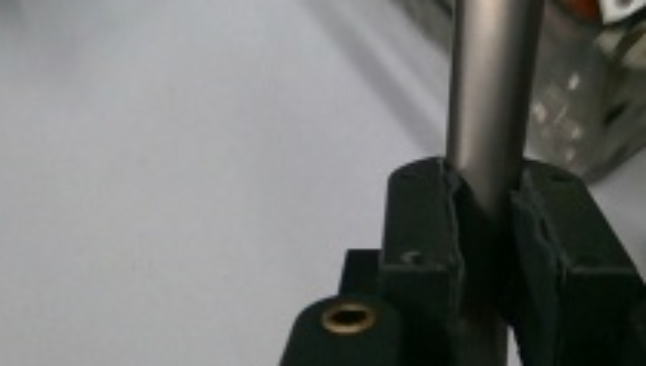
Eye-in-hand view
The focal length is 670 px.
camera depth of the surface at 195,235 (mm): 233
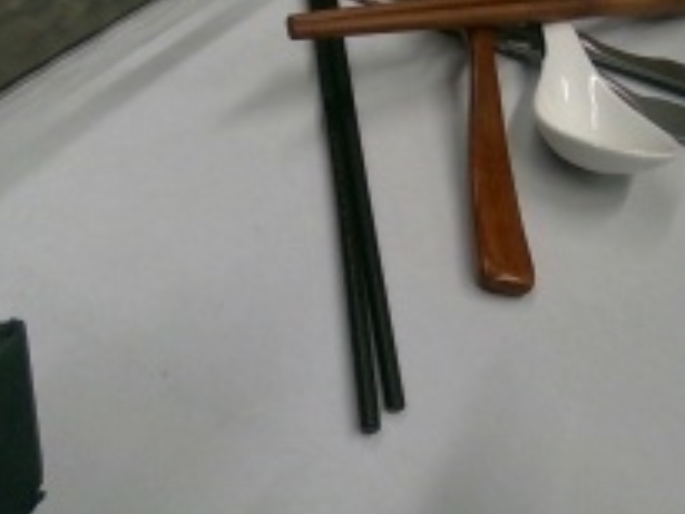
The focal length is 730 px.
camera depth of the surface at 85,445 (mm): 145
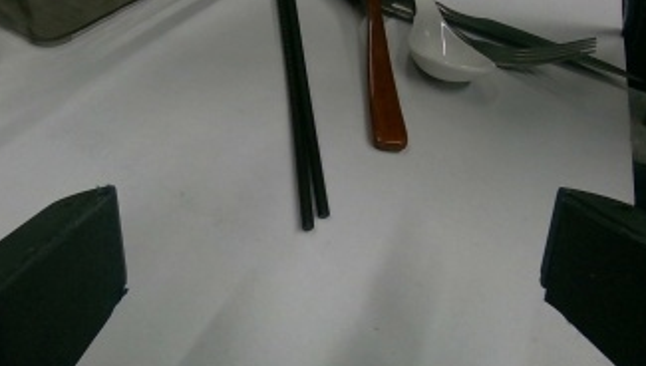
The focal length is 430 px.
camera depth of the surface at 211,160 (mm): 167
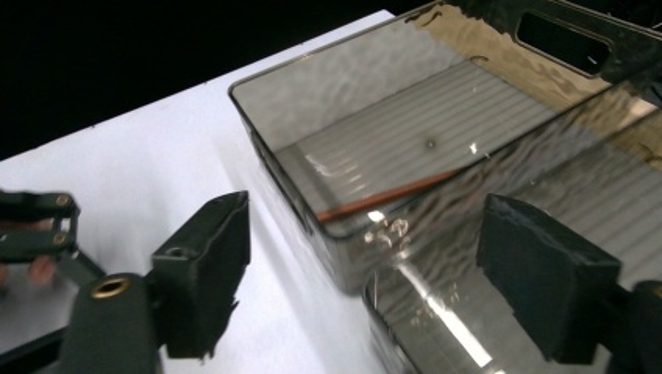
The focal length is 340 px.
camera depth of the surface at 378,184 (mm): 266
